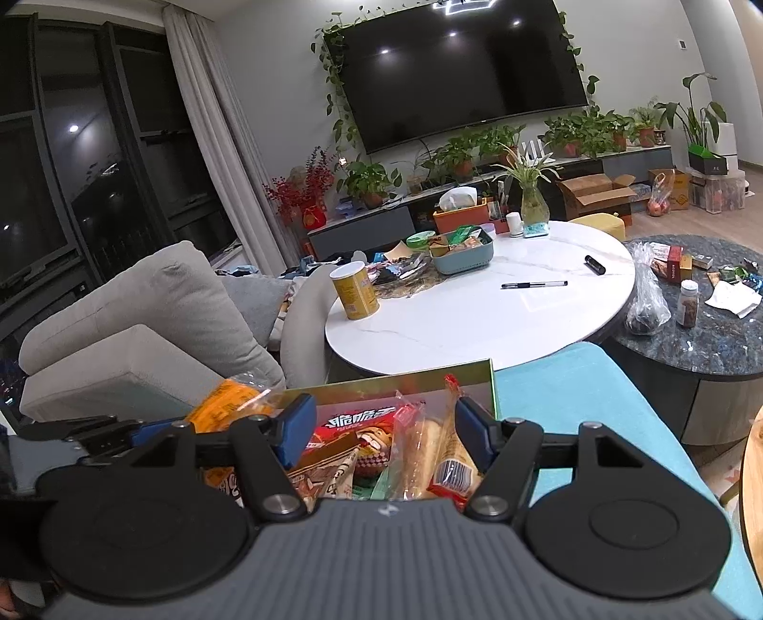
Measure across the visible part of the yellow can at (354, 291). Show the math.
Real size ≈ 7.8 cm
Edge pixels: (339, 297), (371, 285)
Size in the image = √((371 - 339)² + (297 - 285)²) = 34 px
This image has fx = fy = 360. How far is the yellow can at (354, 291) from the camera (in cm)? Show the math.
Distance = focal length × real size / size in the image = 360 × 7.8 / 34 = 82.6 cm
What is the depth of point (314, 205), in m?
2.245
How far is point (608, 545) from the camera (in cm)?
3.9
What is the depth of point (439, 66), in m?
1.822
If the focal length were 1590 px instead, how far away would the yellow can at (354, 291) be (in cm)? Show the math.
Distance = focal length × real size / size in the image = 1590 × 7.8 / 34 = 364.8 cm
